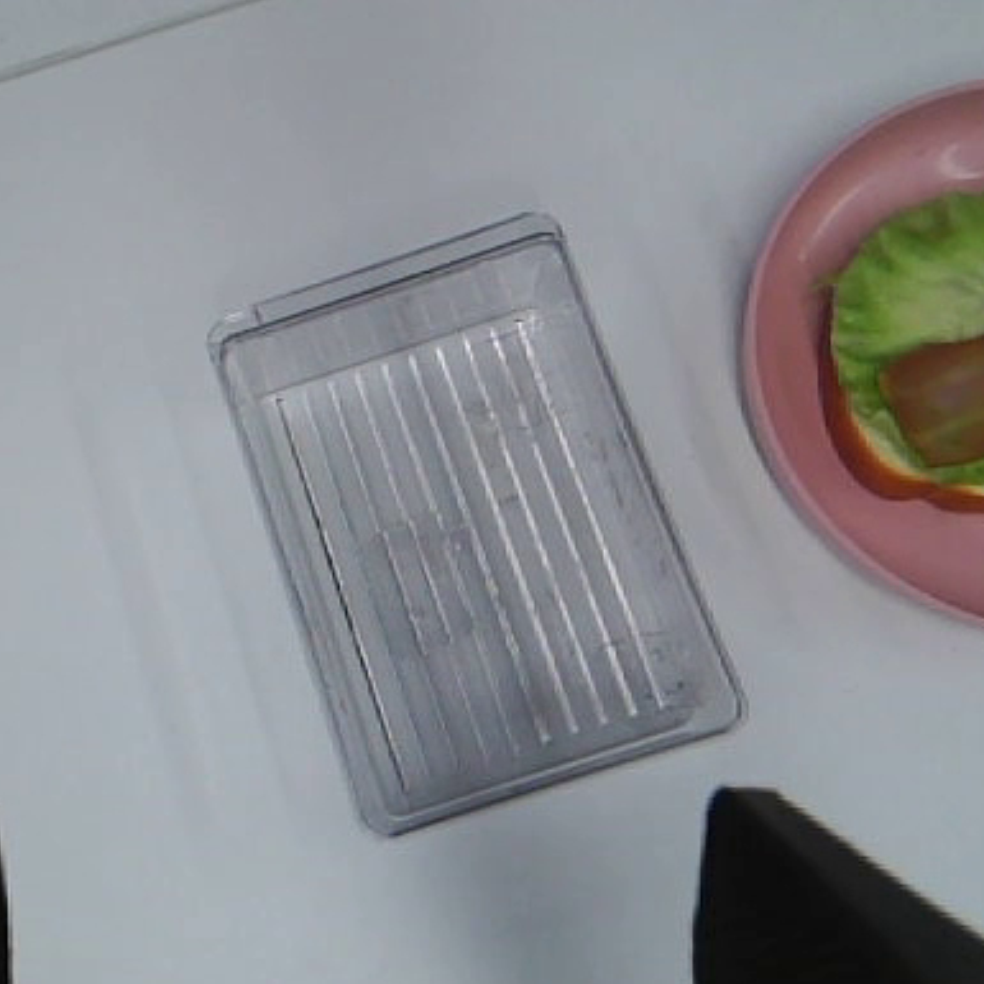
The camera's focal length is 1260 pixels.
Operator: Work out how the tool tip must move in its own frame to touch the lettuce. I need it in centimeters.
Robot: 22.6 centimetres right, 0.8 centimetres up and 35.5 centimetres forward
